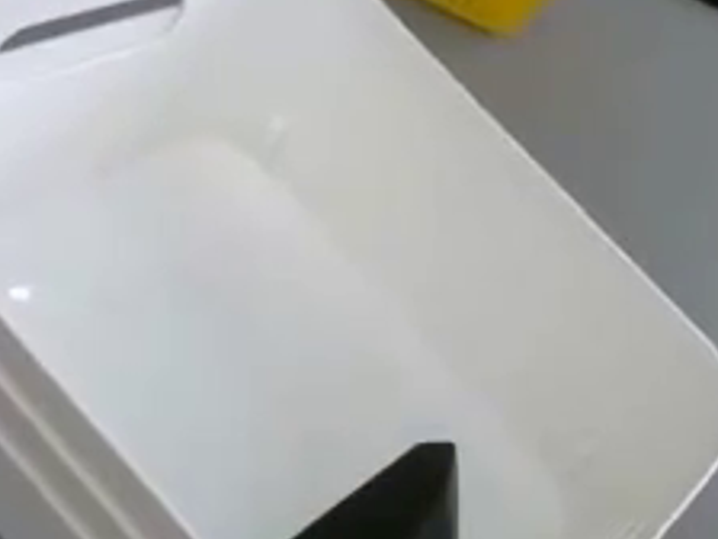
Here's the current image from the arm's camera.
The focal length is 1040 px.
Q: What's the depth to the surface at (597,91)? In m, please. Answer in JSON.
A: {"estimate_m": 0.545}
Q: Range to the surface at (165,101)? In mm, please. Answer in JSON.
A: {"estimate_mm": 336}
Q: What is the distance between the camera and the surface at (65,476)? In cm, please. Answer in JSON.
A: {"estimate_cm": 25.3}
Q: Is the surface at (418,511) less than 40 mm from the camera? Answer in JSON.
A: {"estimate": false}
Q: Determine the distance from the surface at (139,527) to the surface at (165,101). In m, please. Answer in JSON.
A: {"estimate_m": 0.146}
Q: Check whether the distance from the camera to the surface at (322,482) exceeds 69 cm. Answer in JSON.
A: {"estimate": false}
